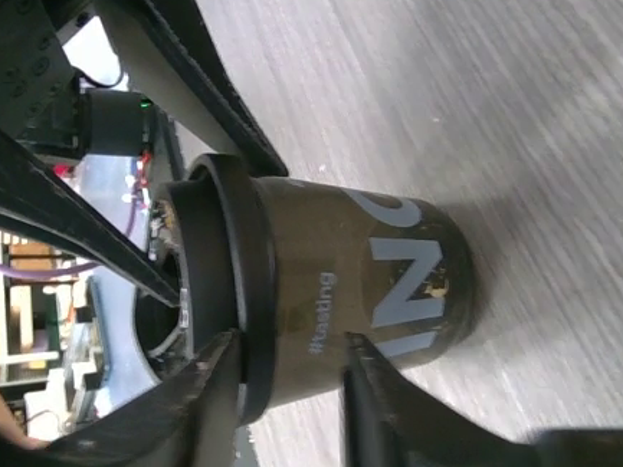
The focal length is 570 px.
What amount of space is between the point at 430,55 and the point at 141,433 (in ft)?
0.648

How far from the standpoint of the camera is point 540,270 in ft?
0.607

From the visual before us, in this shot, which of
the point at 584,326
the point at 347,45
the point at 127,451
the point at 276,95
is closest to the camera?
the point at 127,451

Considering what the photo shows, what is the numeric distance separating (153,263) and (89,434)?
0.099m

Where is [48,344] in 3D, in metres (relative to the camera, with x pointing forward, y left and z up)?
(3.766, 1.807, -0.759)

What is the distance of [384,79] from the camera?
0.257 meters

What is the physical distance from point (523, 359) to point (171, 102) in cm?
14.5

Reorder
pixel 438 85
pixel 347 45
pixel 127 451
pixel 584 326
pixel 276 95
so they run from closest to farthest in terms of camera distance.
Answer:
pixel 127 451 → pixel 584 326 → pixel 438 85 → pixel 347 45 → pixel 276 95

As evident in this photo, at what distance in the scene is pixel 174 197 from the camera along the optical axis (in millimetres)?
158

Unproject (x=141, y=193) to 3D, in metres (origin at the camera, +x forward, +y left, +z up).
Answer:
(0.602, 0.181, 0.042)

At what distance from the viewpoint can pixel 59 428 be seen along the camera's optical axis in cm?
101.8

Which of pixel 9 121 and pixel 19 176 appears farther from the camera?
pixel 9 121

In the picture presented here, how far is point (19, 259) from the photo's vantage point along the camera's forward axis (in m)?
3.313

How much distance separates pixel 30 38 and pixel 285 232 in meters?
0.094

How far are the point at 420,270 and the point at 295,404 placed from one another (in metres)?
0.173

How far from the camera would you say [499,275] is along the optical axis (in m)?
0.199

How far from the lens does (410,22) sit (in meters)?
0.242

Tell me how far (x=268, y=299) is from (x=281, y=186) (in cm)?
3.9

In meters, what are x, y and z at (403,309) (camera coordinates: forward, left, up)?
(0.178, -0.029, -0.024)

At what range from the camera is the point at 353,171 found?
0.910 feet

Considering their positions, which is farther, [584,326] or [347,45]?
[347,45]

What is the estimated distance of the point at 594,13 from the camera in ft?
0.562

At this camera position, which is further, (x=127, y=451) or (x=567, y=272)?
(x=567, y=272)
